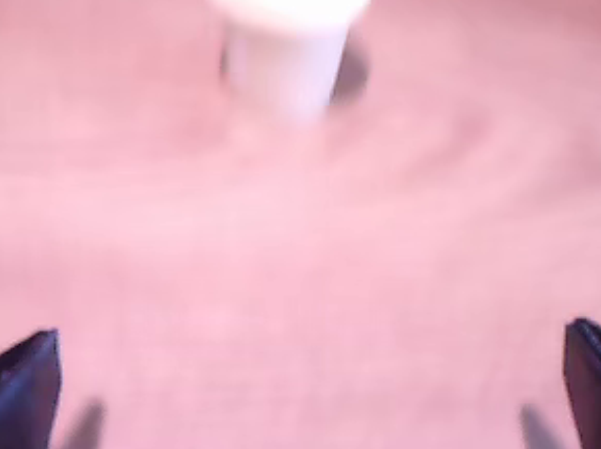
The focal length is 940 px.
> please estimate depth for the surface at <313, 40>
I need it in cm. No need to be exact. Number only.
20
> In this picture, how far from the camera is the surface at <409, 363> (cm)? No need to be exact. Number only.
18
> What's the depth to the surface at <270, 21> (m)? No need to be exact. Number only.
0.19
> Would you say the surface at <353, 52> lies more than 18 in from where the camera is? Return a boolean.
false
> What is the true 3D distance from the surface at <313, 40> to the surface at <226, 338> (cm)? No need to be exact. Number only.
7
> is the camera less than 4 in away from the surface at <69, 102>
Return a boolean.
false
